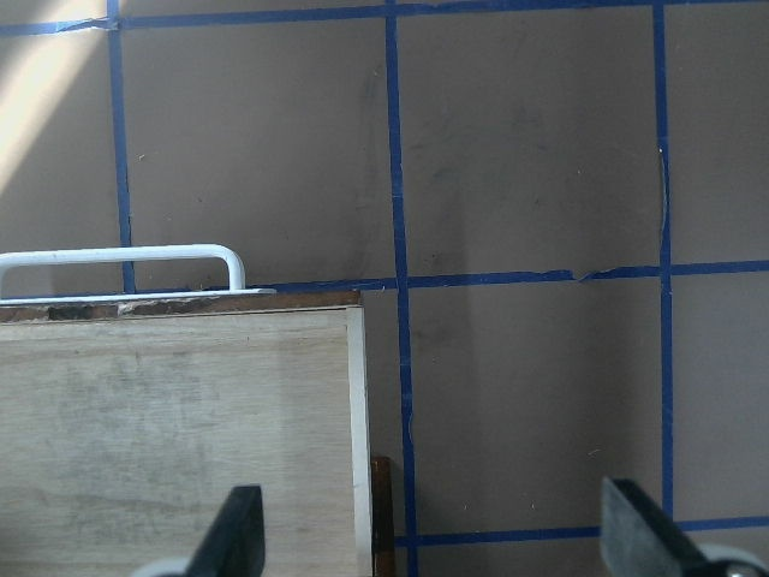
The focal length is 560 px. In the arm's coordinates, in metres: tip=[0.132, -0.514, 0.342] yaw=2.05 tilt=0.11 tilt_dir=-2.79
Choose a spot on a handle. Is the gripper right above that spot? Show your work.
Handle: pixel (180, 251)
Spot straight below the gripper: (399, 355)
Error right in the picture ≈ -0.140 m
Error up in the picture ≈ 0.086 m
Picture right, in the arm's axes = (cos(yaw), sin(yaw)) = (cos(2.05), sin(2.05)) = (-0.461, 0.887)
Picture up, in the arm's axes = (-sin(yaw), cos(yaw)) = (-0.887, -0.461)
Move = error right × picture right + error up × picture up = -0.140 × (-0.461, 0.887) + 0.086 × (-0.887, -0.461) = (-0.012, -0.164) m
Target = tip + move = (0.132, -0.514) + (-0.012, -0.164) = (0.120, -0.678) m
Distance to move = √((-0.012)² + (-0.164)²) = 0.164 m
Lined up (within 0.02 m)? 0.164 ≥ 0.02, so no
